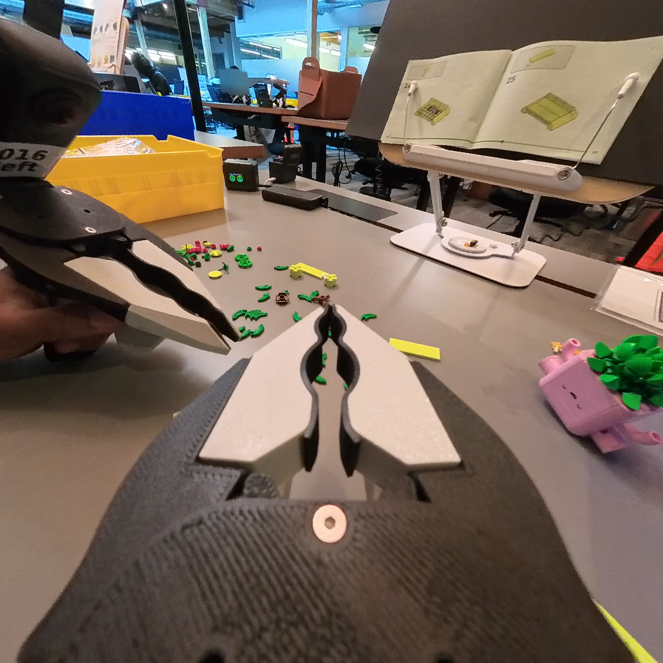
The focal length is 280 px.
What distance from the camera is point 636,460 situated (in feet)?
0.646

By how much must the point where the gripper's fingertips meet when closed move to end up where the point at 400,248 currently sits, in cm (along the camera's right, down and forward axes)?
(11.6, -12.7, 31.9)

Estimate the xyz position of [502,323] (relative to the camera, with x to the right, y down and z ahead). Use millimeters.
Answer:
(195, -9, 317)

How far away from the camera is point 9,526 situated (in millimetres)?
144

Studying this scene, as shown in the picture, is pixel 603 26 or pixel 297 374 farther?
pixel 603 26

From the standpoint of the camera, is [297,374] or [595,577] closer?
[297,374]

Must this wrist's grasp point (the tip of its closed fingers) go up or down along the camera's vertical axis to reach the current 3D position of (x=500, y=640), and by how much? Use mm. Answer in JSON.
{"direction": "down", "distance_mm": 57}

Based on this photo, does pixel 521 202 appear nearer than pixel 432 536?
No

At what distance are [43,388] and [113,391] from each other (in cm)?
5.0

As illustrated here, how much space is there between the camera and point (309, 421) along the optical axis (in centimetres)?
7.3

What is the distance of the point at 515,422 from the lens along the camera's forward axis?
0.706 ft

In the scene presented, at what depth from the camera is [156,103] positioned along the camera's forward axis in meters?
0.698

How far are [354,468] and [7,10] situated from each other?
6.282 m

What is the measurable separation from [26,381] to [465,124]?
1.701 ft

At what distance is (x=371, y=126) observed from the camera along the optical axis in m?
0.430

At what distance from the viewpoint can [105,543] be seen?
0.050 meters

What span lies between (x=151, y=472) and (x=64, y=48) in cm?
21.0

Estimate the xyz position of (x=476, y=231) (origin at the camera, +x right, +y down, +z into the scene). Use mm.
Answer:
(295, -204, 566)

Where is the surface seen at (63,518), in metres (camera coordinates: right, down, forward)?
(-0.143, 0.100, 0.148)

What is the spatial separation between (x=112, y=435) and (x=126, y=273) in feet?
0.353

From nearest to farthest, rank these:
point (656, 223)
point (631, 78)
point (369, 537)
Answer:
point (369, 537) < point (631, 78) < point (656, 223)

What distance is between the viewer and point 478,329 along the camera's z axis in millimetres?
306

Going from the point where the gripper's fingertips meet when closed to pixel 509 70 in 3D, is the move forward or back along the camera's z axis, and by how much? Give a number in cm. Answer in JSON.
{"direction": "forward", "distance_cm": 16.7}

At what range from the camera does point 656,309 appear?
36.4cm

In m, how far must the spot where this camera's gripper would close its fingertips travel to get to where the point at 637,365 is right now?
0.185

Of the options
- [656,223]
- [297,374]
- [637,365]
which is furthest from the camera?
[656,223]

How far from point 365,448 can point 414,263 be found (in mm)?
401
